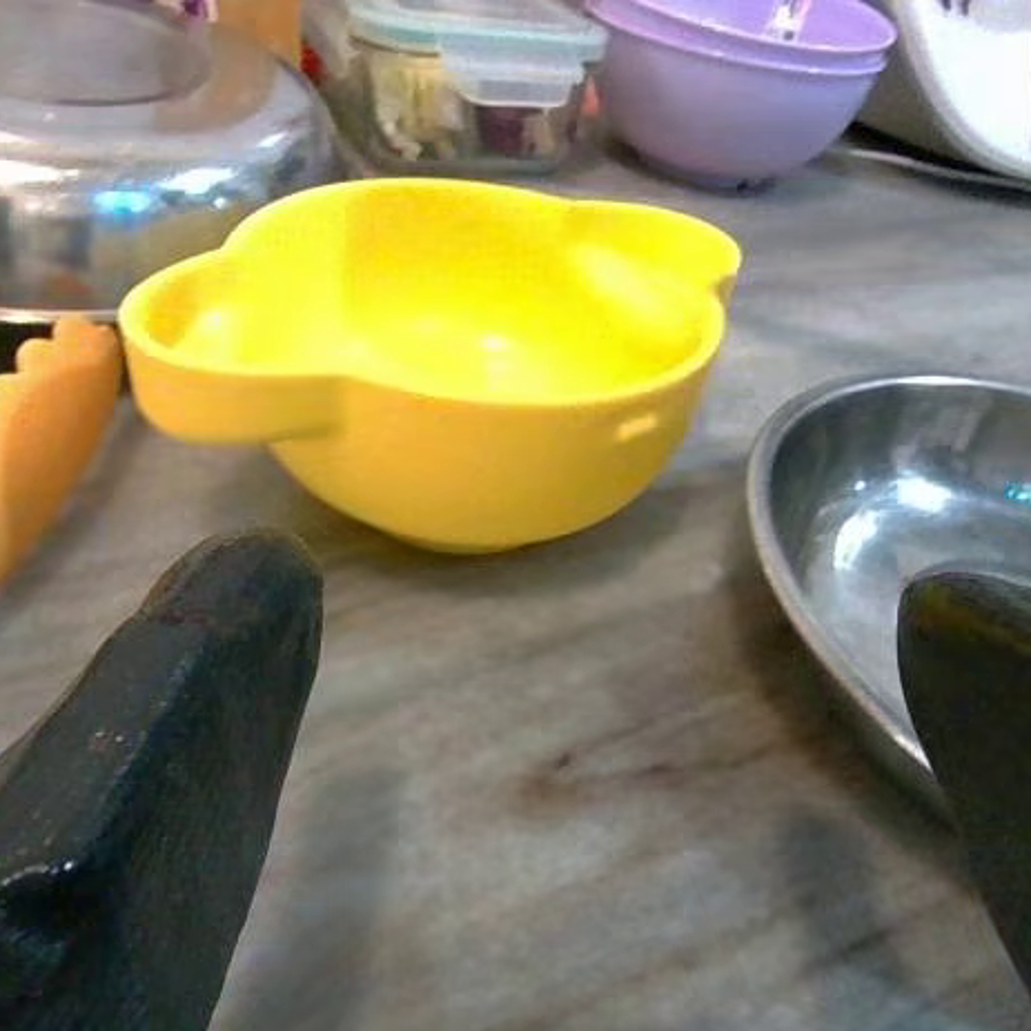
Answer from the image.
in the image, relative to the dish @ <1009, 513>, is the bowl @ <433, 359> left or right?
Answer: Left.
The gripper's maximum opening is 27 centimeters. Is the bowl @ <433, 359> too wide to go between the fingers? Yes or no?
Answer: No.
